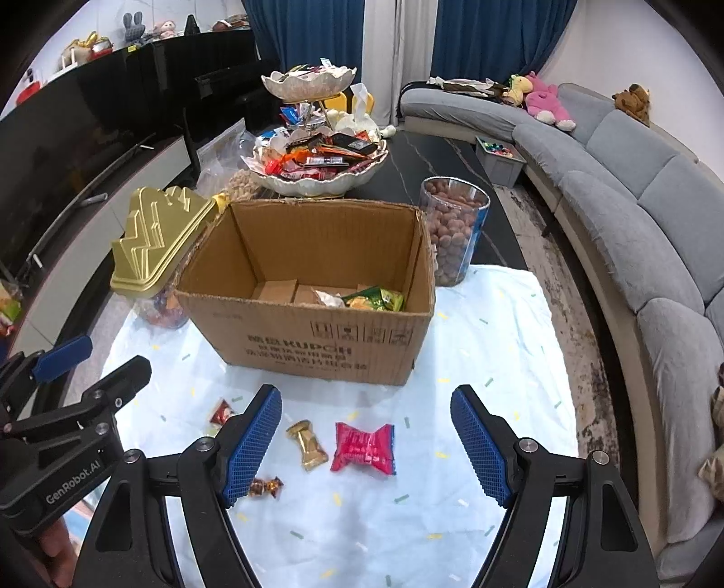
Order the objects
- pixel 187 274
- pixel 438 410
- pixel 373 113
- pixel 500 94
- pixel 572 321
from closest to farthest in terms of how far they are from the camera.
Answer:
pixel 187 274, pixel 438 410, pixel 572 321, pixel 500 94, pixel 373 113

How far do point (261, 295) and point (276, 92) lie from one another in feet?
1.350

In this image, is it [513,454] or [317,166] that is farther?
[317,166]

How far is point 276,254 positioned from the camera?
0.361 m

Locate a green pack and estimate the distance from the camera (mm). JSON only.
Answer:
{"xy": [375, 299], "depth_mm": 357}

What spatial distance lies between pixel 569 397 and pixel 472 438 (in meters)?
0.342

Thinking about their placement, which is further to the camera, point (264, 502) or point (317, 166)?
point (317, 166)

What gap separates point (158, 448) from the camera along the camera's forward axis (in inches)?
10.05

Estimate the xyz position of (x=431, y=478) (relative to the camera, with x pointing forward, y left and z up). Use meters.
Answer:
(0.260, -0.071, -0.183)

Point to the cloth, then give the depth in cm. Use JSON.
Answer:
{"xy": [497, 326], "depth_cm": 37.7}

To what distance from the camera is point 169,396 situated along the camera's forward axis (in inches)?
11.80

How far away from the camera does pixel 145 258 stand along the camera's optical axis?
0.284m

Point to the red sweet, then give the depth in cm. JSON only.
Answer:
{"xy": [222, 412], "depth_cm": 28.3}

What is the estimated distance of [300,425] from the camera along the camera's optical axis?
286mm

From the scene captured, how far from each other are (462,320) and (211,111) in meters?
1.981

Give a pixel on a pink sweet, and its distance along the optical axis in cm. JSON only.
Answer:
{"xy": [363, 447], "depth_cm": 25.5}

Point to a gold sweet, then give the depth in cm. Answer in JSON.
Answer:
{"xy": [309, 445], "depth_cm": 27.1}

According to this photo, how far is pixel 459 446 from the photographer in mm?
281

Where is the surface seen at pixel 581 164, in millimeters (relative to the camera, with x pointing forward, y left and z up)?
(907, -1040, 710)

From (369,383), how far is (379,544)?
0.626ft

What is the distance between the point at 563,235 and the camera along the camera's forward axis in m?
1.137

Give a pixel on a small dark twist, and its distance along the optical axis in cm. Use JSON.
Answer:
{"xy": [266, 486], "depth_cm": 24.4}

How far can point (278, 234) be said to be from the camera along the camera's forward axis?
13.11 inches
